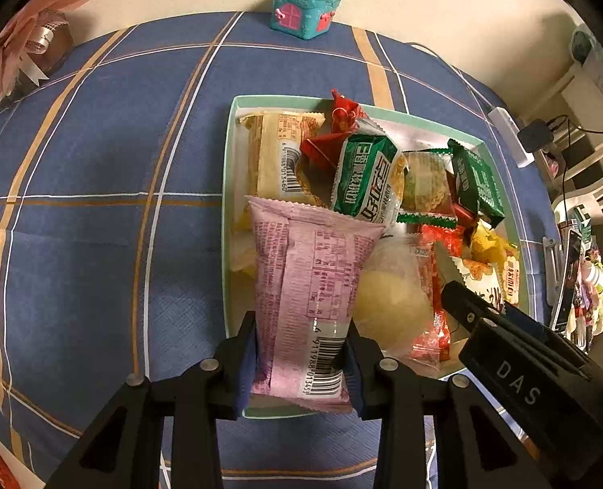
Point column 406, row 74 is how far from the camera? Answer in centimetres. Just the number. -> 28.1
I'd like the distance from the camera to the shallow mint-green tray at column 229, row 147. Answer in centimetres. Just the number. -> 16.2
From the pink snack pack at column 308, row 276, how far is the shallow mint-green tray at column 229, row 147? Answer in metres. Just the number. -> 0.118
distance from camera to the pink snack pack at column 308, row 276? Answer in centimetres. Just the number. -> 9.6
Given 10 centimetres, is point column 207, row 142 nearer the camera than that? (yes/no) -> No.
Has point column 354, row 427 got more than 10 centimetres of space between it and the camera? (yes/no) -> Yes.
